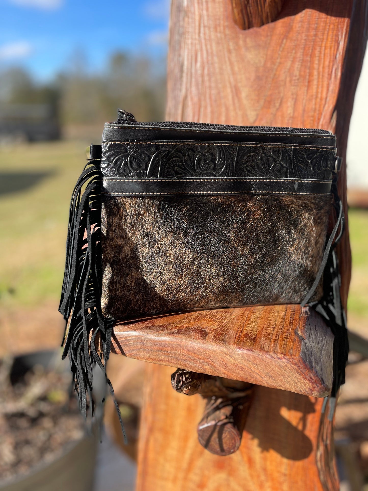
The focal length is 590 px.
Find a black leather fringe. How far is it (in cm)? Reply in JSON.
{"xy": [86, 289], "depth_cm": 60.9}
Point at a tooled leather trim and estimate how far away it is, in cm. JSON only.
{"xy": [215, 160], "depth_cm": 62.5}
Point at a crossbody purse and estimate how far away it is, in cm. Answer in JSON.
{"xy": [199, 230], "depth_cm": 63.9}
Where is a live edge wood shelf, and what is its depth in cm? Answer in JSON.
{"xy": [237, 344], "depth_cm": 58.9}
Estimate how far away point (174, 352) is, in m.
0.604
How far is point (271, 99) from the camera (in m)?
0.752
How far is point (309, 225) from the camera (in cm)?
67.5
